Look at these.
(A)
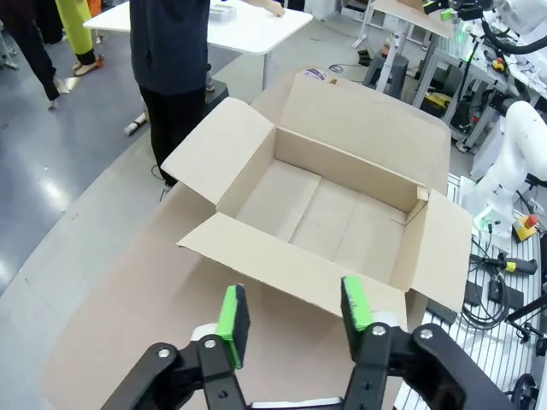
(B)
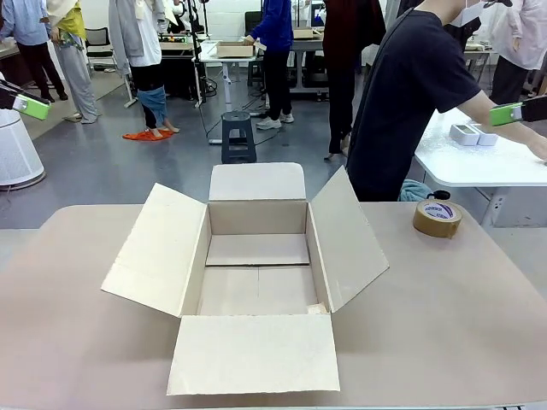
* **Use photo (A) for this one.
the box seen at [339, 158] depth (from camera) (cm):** 64.6
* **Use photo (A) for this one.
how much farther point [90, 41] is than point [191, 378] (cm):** 210.1
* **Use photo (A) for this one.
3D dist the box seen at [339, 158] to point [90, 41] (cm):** 279.5
